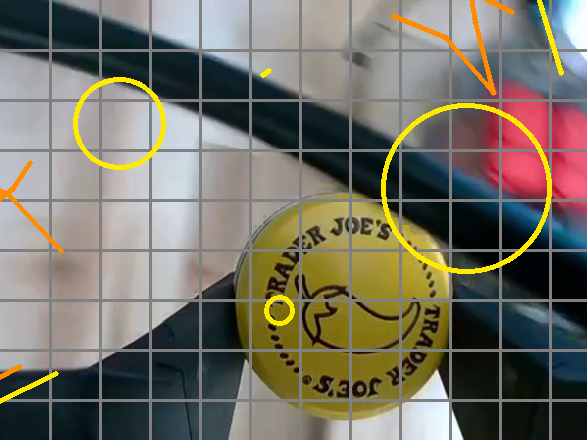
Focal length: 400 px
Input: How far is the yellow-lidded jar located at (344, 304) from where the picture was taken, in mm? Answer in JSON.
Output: {"result_mm": 84}
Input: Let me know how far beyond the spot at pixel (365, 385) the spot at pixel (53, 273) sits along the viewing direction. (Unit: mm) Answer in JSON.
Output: {"result_mm": 190}
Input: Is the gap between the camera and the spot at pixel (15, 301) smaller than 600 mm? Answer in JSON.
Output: {"result": true}
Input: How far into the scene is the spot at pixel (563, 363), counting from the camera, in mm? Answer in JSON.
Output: {"result_mm": 59}
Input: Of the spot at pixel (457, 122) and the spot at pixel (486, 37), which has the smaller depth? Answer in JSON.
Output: {"result": "spot at pixel (457, 122)"}
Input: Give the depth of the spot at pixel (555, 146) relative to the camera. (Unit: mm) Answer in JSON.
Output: {"result_mm": 255}
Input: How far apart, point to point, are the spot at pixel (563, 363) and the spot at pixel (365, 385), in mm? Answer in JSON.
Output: {"result_mm": 38}
